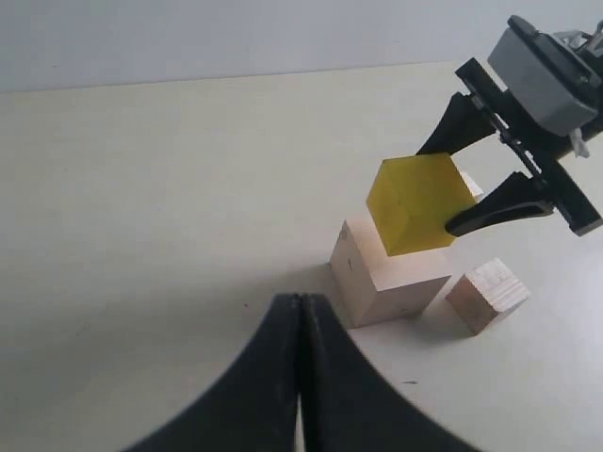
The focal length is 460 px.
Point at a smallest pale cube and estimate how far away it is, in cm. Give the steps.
Pixel: (488, 292)
Opposite edges: (459, 315), (513, 273)
Size in pixels = √((513 - 459)² + (315 - 273)²) = 68 px
True size ≈ 6.9 cm
Distance = focal length · true size / size in pixels = 460 · 6.9 / 68 = 46.7 cm
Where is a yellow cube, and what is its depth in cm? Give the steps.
Pixel: (419, 190)
Opposite edges: (370, 211), (470, 193)
Size in pixels = √((470 - 370)² + (211 - 193)²) = 102 px
True size ≈ 8.2 cm
Distance = focal length · true size / size in pixels = 460 · 8.2 / 102 = 37.0 cm
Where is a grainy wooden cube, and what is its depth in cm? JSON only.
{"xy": [383, 287], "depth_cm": 40.6}
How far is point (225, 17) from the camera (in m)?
0.61
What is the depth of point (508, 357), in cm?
46.8
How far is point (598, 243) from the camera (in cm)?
58.4
